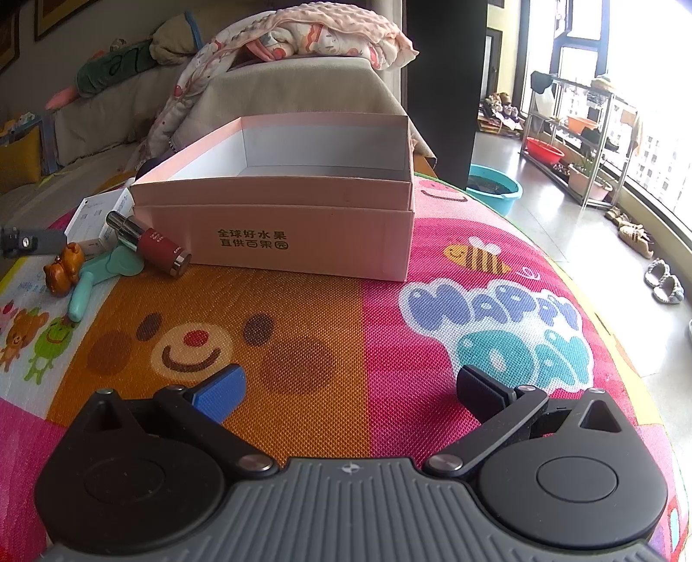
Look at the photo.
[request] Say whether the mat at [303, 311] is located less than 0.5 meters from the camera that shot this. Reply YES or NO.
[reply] YES
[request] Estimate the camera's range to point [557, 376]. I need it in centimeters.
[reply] 15.1 centimeters
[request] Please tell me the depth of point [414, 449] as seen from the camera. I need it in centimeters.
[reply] 12.6 centimeters
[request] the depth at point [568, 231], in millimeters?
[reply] 1352 millimeters
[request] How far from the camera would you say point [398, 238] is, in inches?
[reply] 7.4 inches
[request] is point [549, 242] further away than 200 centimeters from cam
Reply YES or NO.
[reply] NO
